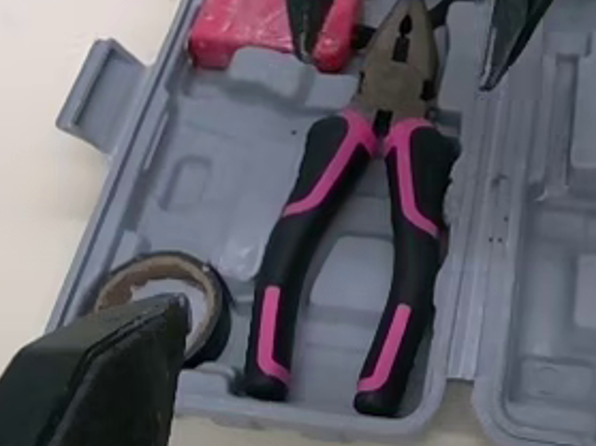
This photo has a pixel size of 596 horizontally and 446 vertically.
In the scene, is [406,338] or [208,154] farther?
[208,154]

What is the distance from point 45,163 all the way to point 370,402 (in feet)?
0.515

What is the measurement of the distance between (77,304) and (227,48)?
4.24 inches

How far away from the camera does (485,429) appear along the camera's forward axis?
0.217 metres

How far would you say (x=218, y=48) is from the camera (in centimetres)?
31.2

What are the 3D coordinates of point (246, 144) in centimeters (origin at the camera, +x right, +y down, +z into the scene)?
(-1.7, -2.7, 29.5)

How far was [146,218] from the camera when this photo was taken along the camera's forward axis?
0.937 feet

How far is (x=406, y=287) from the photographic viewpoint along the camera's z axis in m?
0.244

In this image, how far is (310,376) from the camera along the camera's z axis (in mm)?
249

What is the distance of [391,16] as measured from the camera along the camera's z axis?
0.982 feet

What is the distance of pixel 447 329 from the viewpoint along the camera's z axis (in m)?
0.238

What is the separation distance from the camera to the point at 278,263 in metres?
0.258

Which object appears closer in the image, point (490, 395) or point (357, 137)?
point (490, 395)

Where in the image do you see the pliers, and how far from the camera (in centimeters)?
(419, 231), 25.3 centimeters

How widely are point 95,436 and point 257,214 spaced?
204mm

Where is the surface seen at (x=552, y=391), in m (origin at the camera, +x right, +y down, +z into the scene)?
(0.072, 0.048, 0.231)
